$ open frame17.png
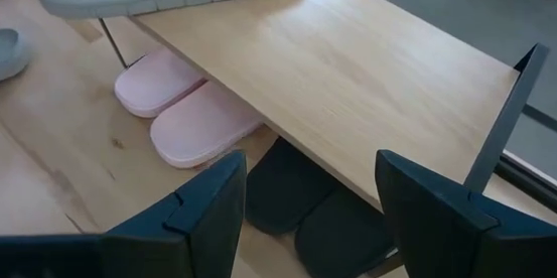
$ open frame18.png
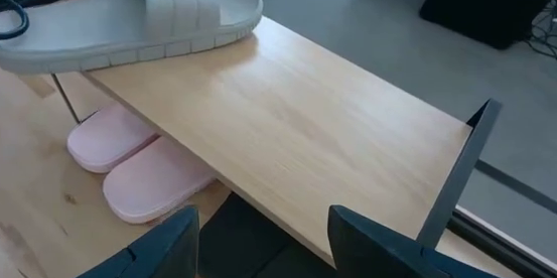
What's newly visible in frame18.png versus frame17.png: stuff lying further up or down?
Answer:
up
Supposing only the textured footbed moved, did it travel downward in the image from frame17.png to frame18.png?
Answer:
yes
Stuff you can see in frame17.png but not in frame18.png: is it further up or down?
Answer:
down
